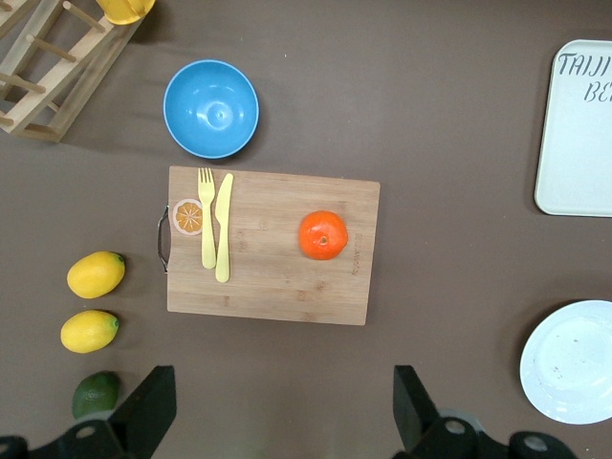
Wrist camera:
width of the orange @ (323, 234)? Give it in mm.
72 mm

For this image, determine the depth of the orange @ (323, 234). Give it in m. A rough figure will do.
0.54 m

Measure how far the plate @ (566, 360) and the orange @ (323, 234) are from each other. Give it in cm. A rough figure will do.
49 cm

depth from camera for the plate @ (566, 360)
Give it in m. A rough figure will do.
0.64 m

